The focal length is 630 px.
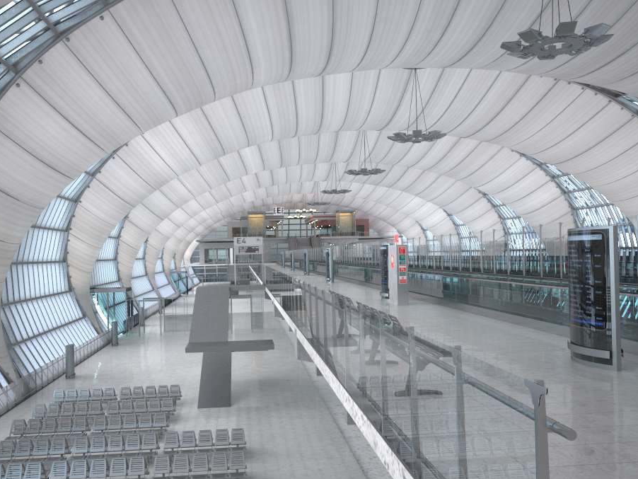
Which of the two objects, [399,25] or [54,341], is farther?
[54,341]

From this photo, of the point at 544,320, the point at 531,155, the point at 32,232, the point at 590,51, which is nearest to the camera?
the point at 544,320

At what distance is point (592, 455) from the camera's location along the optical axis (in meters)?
4.87

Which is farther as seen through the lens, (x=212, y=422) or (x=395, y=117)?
(x=395, y=117)

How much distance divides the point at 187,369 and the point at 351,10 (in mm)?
21571

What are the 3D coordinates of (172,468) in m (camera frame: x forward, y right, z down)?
(18.33, -4.33, 6.76)

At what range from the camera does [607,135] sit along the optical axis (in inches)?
1916

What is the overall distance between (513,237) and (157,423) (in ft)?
47.9

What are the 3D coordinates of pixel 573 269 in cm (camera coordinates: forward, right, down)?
(884, 357, 43)

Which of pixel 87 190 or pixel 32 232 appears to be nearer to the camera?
pixel 32 232

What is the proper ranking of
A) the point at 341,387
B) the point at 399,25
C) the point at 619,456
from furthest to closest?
the point at 399,25 → the point at 341,387 → the point at 619,456

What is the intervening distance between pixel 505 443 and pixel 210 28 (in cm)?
2630

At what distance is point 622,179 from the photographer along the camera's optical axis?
5189 cm

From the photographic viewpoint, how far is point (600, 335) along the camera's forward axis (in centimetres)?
832

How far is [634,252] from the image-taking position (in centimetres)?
1201

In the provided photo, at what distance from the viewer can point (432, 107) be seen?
158 ft

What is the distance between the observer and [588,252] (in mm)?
8509

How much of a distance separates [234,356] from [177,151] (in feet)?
51.6

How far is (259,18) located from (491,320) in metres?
18.2

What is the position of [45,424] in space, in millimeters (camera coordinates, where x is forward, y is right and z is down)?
(22523, -9936, 6711)

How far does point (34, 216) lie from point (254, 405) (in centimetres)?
1448

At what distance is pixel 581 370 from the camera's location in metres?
8.26

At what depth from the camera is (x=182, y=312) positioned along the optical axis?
52.5 metres
